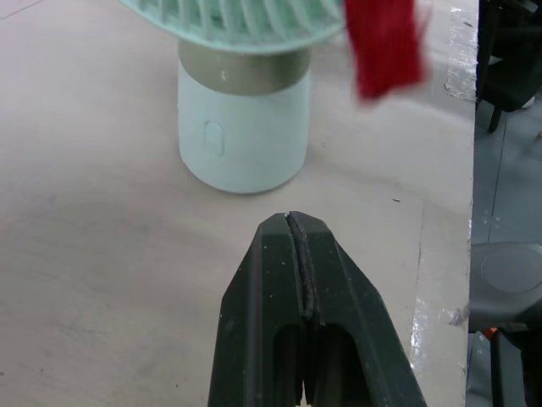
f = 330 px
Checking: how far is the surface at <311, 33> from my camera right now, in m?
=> 0.103 m
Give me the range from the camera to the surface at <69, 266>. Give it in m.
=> 0.151 m
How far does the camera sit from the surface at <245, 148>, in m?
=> 0.169 m
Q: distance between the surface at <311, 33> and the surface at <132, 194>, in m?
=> 0.124 m
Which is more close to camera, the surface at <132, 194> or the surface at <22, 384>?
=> The surface at <22, 384>
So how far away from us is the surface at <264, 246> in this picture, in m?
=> 0.071 m
